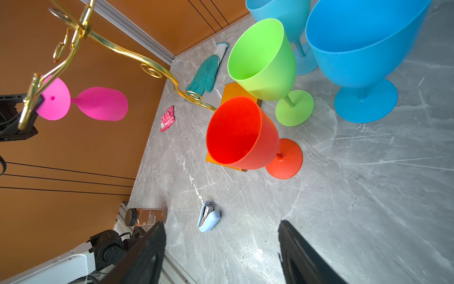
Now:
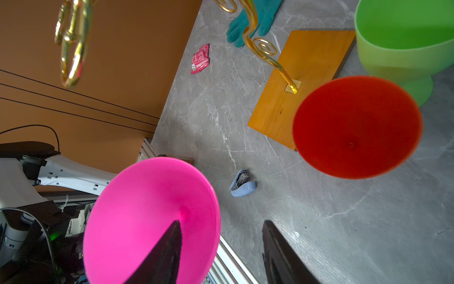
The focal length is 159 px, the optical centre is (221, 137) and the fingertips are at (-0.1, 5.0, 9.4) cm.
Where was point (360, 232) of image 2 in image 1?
[304, 228]
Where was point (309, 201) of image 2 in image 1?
[263, 213]
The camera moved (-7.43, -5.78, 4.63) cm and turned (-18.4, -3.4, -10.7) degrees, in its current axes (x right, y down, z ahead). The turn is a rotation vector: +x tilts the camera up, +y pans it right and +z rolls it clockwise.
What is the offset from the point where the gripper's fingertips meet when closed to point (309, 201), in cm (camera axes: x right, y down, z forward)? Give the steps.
Same point in image 1: (263, 213)
Lens distortion: small
Corrected for the turn = (263, 213) rotated by (18.4, 3.4, 10.7) degrees = (259, 164)
Parallax in x = 259 − 309 = -50 px
Pixels from centre = 259 − 221 = 38 px
Depth = (focal length × move right − pixels from centre × move ahead) / parallax = (159 × (-7.43) − 38 × 4.63) / (-50) = (-1181.37 − 175.94) / (-50) = -1357.31 / (-50) = 27.1 cm
Right of the camera ≈ 15.0 cm
Down from the camera ≈ 10.2 cm
From the fingertips = (right, down, depth) − fingertips = (15.0, 10.2, 27.1) − (-0.1, 5.0, 9.4) = (15.1, 5.2, 17.7) cm
Would the fingertips close on that exact spot? no
